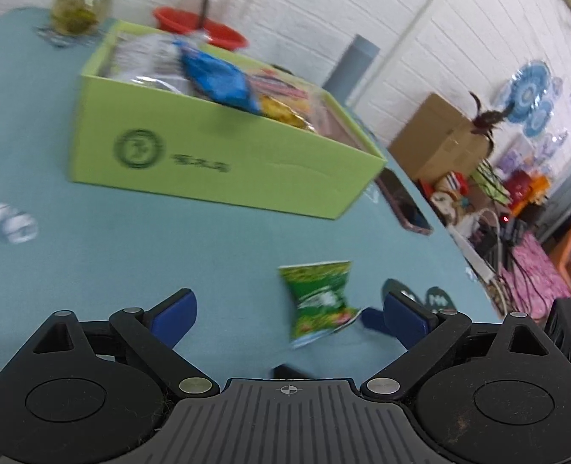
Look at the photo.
### Can you measure point 499,75 to point 59,161? Answer in centimetres.
Point 499,75 and point 59,161 are 123.7 cm apart.

### Please determine how far apart point 440,352 and point 287,306 are. Answer in centimetres.
The distance of point 440,352 from point 287,306 is about 17.9 cm.

### what is distance of point 484,60 to the camera
Answer in centimetres.
In this image, the depth of point 484,60 is roughly 78.0 cm.

